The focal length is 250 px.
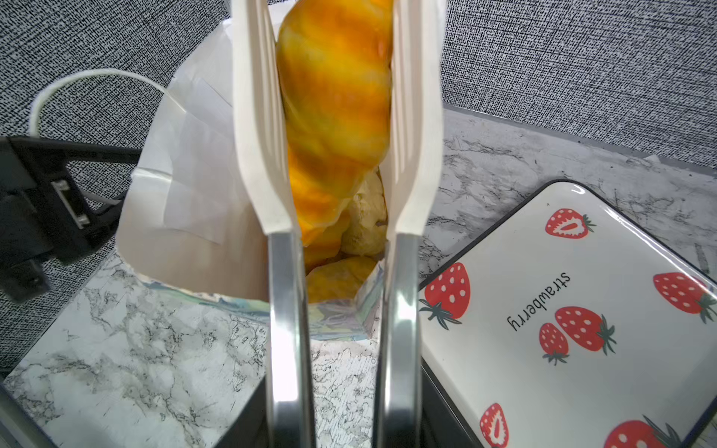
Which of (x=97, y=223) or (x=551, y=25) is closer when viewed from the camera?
(x=97, y=223)

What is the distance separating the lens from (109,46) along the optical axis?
0.399 metres

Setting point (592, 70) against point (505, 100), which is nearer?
point (592, 70)

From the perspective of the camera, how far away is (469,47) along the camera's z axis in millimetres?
446

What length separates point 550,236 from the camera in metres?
0.366

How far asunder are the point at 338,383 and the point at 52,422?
1.243 feet

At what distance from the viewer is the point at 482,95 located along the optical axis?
49.6cm

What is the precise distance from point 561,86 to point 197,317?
685mm

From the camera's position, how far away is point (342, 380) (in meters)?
0.315

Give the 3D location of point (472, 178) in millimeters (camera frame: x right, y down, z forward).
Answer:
(212, -59, 428)

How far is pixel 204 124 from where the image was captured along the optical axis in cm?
19.9

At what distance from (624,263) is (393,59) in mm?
454

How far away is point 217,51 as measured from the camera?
0.209 meters

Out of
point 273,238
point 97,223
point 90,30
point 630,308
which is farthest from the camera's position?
point 90,30

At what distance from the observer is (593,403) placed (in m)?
0.280

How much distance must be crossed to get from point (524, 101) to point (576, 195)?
0.628 feet

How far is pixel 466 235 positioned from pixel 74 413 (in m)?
0.586

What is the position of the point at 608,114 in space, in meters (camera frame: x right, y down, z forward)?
(0.444, -0.161, 0.425)

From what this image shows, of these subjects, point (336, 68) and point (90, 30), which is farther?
point (90, 30)

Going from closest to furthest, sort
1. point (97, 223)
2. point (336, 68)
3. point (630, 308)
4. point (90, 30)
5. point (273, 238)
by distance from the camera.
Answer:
point (273, 238), point (336, 68), point (97, 223), point (630, 308), point (90, 30)

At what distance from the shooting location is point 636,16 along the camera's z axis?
0.334 metres

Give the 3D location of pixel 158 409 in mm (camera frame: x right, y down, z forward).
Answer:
(-244, 234, 321)

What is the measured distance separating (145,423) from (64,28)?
0.515 m
